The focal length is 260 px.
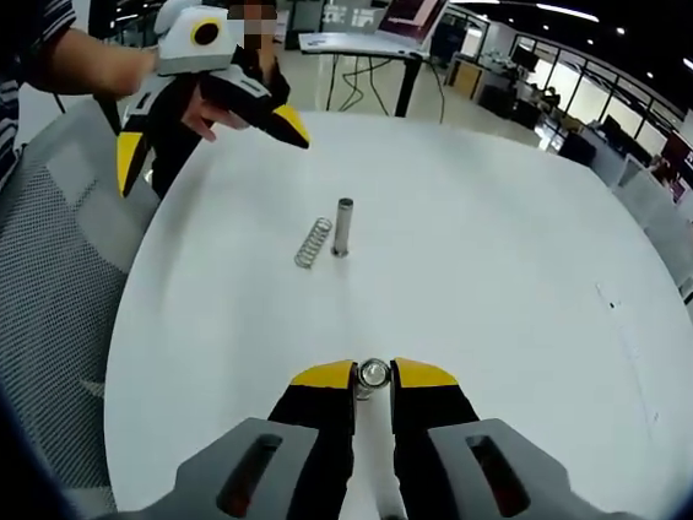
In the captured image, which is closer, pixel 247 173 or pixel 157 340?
pixel 157 340

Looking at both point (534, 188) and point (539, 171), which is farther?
point (539, 171)

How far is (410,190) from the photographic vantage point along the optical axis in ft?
1.023

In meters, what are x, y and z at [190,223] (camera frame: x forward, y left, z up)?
(0.238, 0.166, 0.036)

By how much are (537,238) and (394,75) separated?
4.023 m

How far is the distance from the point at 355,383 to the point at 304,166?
289 mm

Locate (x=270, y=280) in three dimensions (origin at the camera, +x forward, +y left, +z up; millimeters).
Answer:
(209, 63, -17)

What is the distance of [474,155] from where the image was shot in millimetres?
422

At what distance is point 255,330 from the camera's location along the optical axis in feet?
0.588

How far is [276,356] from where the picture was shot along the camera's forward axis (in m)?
0.169

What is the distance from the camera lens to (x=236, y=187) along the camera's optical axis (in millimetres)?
282

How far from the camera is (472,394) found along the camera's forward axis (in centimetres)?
15.9

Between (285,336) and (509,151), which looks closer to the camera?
(285,336)

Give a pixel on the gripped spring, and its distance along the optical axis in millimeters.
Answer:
(373, 377), 117 millimeters

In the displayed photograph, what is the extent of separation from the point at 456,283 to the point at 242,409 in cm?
20.5

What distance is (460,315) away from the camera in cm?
20.4

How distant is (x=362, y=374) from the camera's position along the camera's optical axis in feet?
0.385

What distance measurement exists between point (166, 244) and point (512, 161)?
0.615 metres
